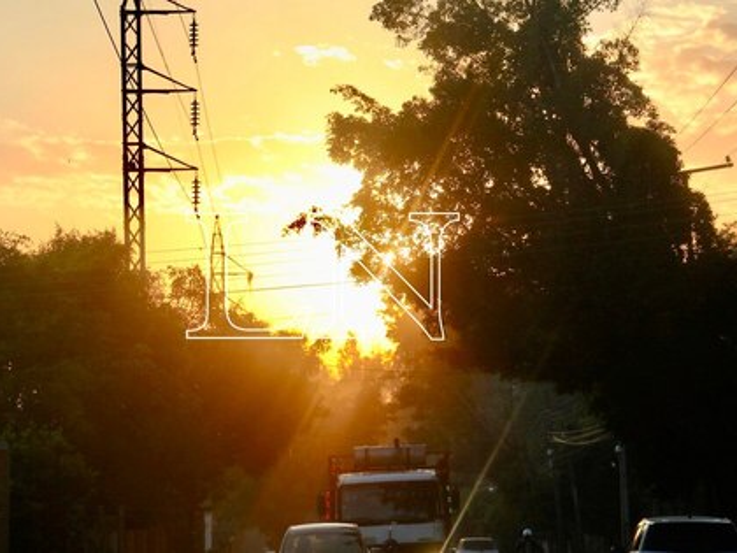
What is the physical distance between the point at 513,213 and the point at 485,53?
558 cm

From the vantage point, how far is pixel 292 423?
2886 inches

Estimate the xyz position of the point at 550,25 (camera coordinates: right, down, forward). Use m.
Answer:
(5.87, -8.11, 53.87)

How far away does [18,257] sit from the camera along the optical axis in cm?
5231

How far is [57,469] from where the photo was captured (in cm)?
3944

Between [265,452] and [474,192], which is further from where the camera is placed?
[265,452]

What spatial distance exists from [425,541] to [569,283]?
13.2 meters

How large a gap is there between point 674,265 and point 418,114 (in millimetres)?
9703

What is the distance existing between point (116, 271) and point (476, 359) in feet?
38.7

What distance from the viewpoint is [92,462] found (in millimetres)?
49417

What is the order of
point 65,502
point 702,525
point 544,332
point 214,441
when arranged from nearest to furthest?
point 702,525, point 65,502, point 544,332, point 214,441

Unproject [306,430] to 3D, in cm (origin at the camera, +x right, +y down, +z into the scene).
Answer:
(-295, 731, 7857)

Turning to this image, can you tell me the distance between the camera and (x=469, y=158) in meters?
53.8

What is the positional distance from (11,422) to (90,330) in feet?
20.1

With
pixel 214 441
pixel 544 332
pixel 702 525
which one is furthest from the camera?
pixel 214 441

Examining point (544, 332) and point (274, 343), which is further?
point (274, 343)

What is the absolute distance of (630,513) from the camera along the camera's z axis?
72716 millimetres

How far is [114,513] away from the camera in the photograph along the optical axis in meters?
50.8

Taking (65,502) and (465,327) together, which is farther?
(465,327)

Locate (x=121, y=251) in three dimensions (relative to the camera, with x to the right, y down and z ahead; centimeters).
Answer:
(-802, -80, 5386)

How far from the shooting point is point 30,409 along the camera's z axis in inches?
1864

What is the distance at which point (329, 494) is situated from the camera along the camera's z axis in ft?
135

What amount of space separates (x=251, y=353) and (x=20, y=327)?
71.9ft
